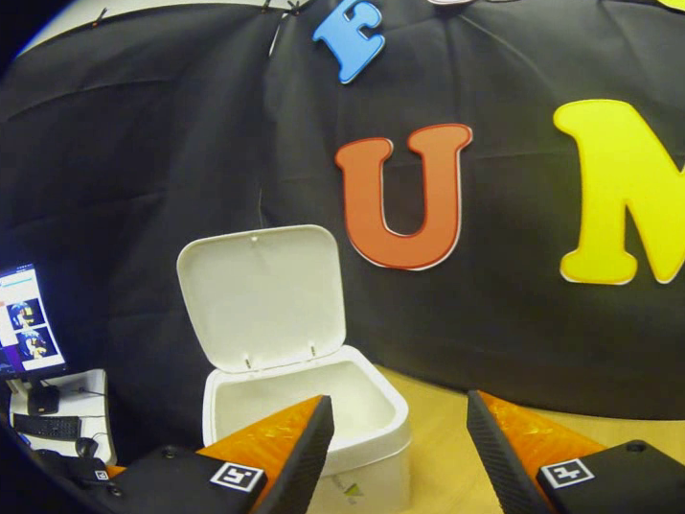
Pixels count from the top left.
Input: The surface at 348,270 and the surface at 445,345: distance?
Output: 27.1 centimetres
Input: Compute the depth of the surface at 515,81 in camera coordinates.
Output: 34.8 centimetres
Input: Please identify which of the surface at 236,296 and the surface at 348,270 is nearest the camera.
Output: the surface at 236,296
